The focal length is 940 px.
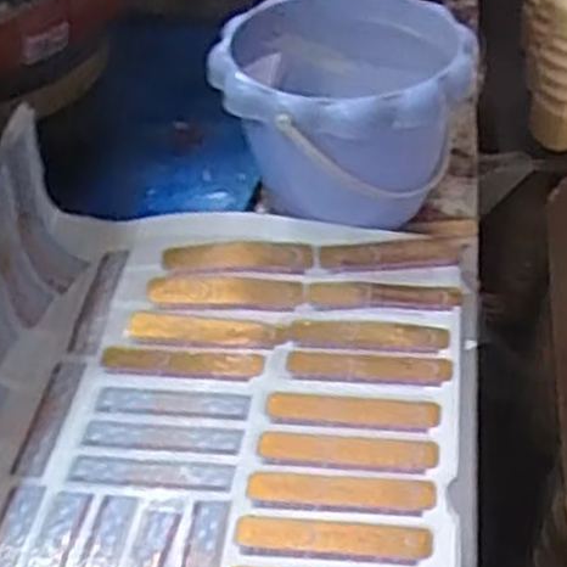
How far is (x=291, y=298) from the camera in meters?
0.57

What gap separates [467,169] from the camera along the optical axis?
685 mm

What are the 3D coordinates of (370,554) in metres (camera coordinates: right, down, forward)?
(0.040, 0.126, 0.428)

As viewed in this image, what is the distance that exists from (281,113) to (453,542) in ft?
0.82

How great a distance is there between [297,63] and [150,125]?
13.9 centimetres

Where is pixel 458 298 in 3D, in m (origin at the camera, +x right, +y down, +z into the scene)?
(0.106, 0.009, 0.569)

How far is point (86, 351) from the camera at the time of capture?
1.803ft

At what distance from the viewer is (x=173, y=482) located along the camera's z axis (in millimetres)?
472

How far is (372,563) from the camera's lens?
16.67 inches

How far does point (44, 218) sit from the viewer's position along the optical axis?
0.59 m

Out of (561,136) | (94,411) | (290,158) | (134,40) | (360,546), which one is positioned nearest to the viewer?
(360,546)

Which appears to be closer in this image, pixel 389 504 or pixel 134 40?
pixel 389 504

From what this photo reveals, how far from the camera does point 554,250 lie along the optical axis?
1046 millimetres

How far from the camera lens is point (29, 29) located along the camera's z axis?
0.54 meters

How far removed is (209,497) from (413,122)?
23.7 centimetres

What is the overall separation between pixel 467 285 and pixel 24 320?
0.867 feet

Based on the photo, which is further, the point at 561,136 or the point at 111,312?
the point at 561,136

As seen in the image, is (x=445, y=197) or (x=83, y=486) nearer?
(x=83, y=486)

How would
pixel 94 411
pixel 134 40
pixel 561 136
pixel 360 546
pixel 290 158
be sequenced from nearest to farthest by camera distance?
pixel 360 546 < pixel 94 411 < pixel 290 158 < pixel 134 40 < pixel 561 136

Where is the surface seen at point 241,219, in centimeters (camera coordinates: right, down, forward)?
(-2.6, -3.9, 60.4)

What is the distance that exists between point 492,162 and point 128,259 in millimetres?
473

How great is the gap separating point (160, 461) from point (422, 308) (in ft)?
0.60

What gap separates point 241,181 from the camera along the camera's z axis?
26.34 inches
